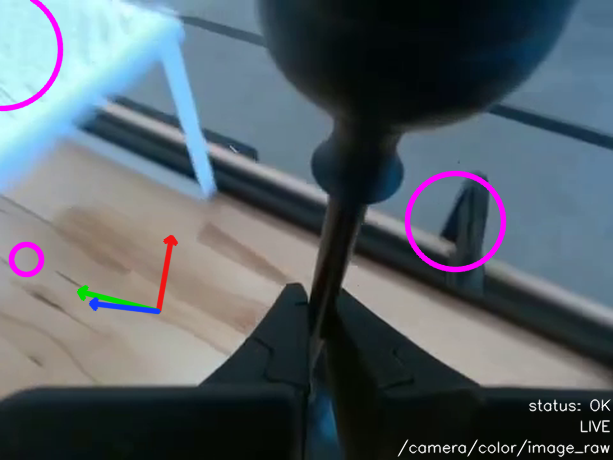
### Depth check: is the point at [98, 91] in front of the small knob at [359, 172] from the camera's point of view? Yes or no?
No.

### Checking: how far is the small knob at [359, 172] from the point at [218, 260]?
Approximately 26.1 centimetres.

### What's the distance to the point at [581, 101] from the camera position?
Approximately 172.6 centimetres.

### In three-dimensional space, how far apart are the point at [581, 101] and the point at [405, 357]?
Approximately 204.6 centimetres.

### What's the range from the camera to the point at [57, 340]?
Approximately 27.6 centimetres.

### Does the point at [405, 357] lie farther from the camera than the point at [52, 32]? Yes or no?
No.

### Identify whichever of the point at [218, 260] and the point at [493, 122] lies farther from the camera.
The point at [493, 122].

